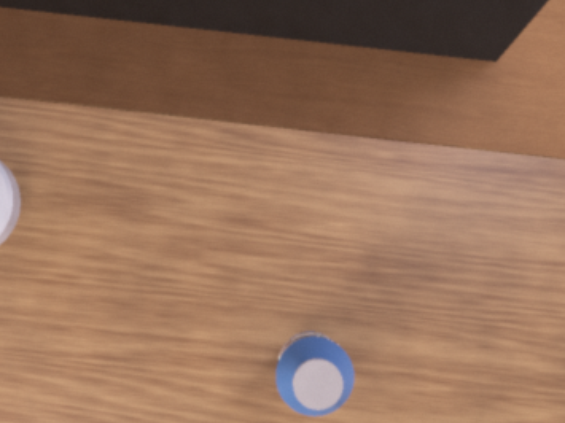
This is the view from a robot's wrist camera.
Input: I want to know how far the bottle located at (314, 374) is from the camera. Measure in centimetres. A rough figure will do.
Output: 44 centimetres.
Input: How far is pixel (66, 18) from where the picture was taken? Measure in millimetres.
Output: 1340 millimetres.
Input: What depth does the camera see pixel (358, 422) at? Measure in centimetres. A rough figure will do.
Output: 60 centimetres.
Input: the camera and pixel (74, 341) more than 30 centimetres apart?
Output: Yes.
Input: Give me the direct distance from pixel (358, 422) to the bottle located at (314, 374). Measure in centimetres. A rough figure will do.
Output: 18 centimetres.
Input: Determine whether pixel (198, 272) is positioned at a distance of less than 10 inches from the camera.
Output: No.
